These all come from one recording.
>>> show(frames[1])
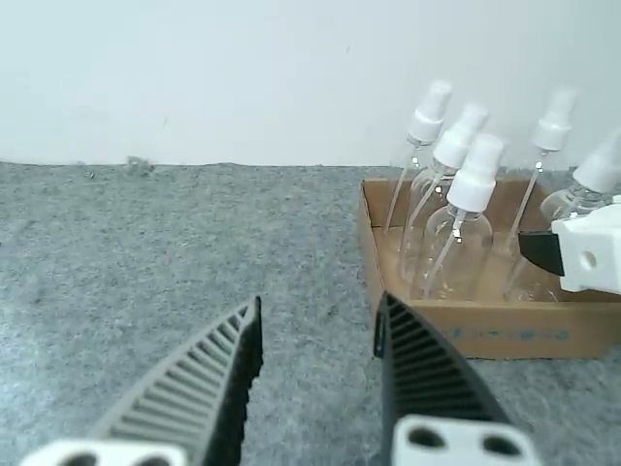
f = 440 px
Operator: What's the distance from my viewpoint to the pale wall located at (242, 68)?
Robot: 0.463m, roughly.
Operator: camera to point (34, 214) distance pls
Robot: The camera is 0.457m from point (34, 214).
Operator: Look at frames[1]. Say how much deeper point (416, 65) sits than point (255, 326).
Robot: Something like 0.339m.
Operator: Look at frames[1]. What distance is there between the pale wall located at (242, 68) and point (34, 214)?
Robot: roughly 0.266m
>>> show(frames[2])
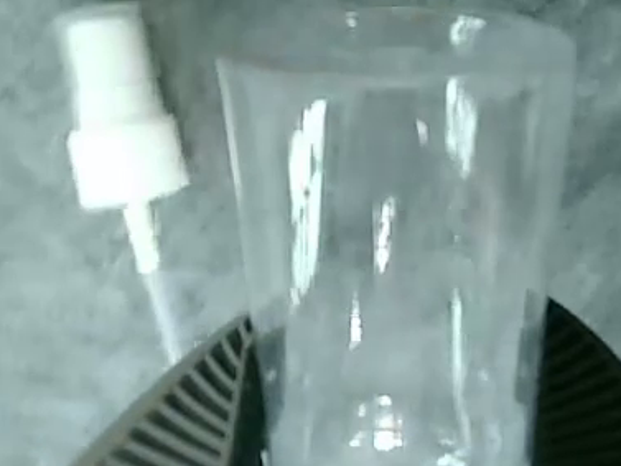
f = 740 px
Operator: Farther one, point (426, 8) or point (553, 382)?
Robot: Point (426, 8), it's more distant.
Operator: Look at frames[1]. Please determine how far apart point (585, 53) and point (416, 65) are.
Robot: It's about 0.169m.
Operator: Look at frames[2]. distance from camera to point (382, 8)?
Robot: That's 0.171m.
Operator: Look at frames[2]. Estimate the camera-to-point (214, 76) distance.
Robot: Maybe 0.186m.
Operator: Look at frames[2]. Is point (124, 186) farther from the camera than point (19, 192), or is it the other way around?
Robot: point (19, 192)
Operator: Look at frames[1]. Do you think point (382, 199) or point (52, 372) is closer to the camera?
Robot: Point (52, 372), I think.
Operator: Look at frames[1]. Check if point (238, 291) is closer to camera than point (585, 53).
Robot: Yes
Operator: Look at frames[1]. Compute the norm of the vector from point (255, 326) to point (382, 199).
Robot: Approximately 0.302m.
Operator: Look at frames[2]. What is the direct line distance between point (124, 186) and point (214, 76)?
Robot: Around 0.036m.
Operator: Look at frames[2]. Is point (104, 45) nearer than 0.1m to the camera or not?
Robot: No
